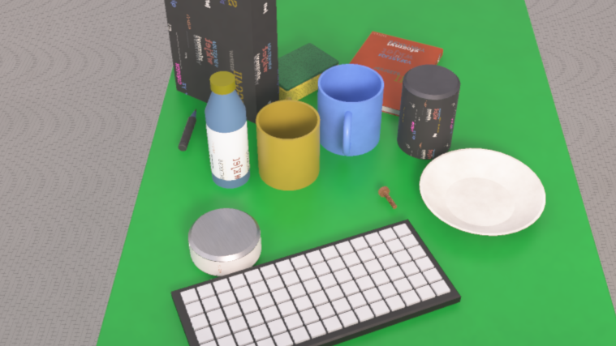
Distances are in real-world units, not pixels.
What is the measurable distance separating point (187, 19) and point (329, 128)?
0.245 metres

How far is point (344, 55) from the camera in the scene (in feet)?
4.186

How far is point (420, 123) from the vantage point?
1.053 meters

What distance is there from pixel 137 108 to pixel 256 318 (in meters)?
1.820

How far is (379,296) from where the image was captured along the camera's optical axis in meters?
0.907

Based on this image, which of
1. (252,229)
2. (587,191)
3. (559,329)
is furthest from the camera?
(587,191)

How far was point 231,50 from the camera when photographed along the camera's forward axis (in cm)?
108.8

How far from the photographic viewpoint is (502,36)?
1316 mm

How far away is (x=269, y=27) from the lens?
3.535 feet

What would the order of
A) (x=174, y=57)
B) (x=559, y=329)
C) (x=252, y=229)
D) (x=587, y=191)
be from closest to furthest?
1. (x=559, y=329)
2. (x=252, y=229)
3. (x=174, y=57)
4. (x=587, y=191)

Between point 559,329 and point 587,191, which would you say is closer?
point 559,329

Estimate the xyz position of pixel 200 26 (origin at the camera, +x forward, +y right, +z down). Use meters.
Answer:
(1.094, -0.144, -0.198)

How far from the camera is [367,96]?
44.44 inches

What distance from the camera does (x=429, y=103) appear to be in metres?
1.028

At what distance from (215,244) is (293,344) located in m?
0.156

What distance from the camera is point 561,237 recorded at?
3.267ft

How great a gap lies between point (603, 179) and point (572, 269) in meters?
1.510

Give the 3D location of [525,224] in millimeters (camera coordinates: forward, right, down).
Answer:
(981, 262, 62)

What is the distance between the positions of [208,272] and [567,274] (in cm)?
42.0

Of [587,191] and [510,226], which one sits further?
[587,191]

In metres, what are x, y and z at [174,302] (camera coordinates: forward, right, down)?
(0.907, -0.149, 0.145)

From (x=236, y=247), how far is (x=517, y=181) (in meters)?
0.378
